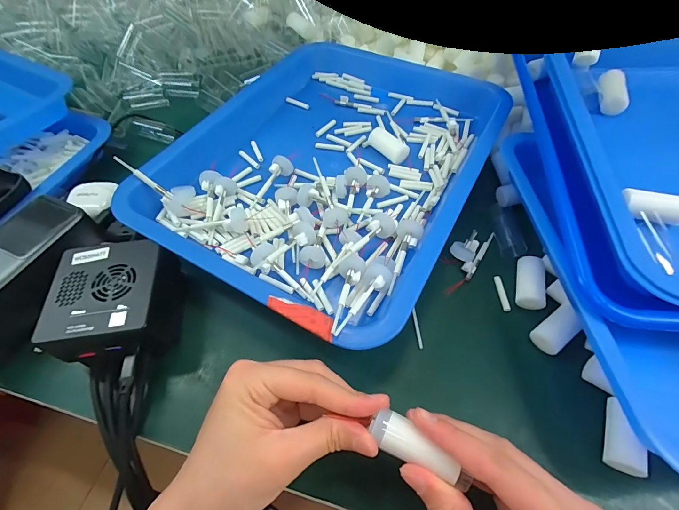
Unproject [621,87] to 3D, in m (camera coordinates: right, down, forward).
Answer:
(0.249, -0.148, 0.299)

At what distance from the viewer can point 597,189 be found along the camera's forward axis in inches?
9.50

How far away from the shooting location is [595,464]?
20.9 centimetres

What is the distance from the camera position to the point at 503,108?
34.0 cm

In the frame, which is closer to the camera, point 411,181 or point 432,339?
point 432,339

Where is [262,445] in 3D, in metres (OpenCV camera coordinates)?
(-0.039, 0.097, 0.171)

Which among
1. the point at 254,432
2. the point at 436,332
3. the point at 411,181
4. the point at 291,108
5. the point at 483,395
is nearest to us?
the point at 254,432

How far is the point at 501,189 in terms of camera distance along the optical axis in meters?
0.33

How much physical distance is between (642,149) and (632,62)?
0.404 feet

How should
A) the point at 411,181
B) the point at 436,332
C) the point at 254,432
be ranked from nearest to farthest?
the point at 254,432
the point at 436,332
the point at 411,181

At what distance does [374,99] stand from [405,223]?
0.20 metres

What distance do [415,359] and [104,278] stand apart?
233 millimetres

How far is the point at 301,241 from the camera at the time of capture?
0.892 ft

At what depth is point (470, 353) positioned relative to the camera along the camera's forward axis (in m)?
0.26

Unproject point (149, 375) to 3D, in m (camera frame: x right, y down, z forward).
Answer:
(-0.139, 0.088, 0.247)

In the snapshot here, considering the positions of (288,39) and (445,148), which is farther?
(288,39)

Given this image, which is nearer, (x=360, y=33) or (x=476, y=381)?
(x=476, y=381)

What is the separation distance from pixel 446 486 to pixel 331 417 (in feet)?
0.21

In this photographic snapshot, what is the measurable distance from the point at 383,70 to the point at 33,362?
1.483 ft

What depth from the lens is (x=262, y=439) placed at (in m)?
0.17

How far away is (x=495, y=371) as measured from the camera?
0.814ft

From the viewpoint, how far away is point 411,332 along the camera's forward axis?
263mm

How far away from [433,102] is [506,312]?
250 millimetres
